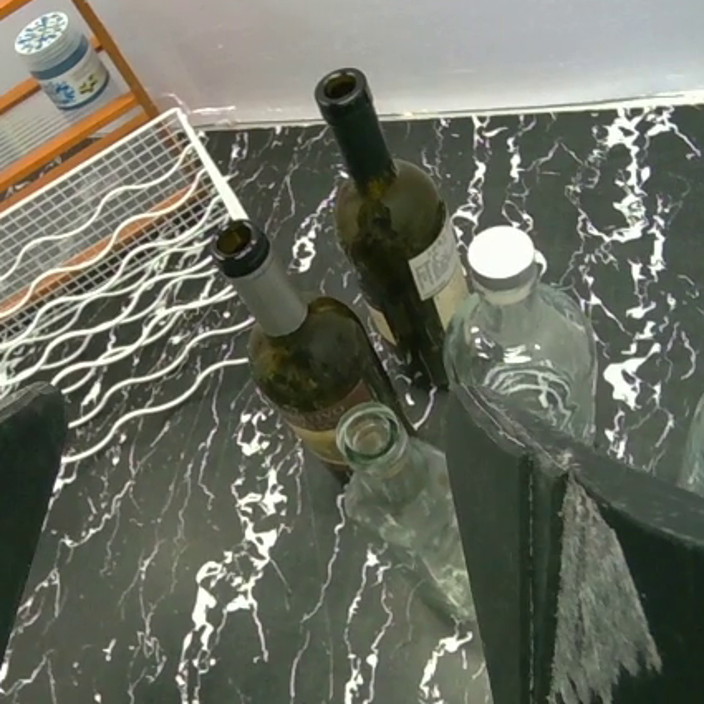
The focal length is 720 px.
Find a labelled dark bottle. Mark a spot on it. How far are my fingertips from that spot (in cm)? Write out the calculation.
Where the fingertips would meet: at (254, 399), depth ≈ 14.9 cm
Labelled dark bottle: at (318, 371), depth ≈ 40.9 cm
Ahead = object depth - fingertip depth = 40.9 - 14.9 = 26.0 cm
Right of the fingertips ≈ 2.3 cm
Down from the fingertips ≈ 1.5 cm
Total distance = √(ahead² + right² + down²) = √(26.0² + 2.3² + 1.5²) = 26.1 cm
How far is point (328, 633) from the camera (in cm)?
52.1
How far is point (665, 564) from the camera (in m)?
0.07
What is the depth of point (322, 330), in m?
0.41
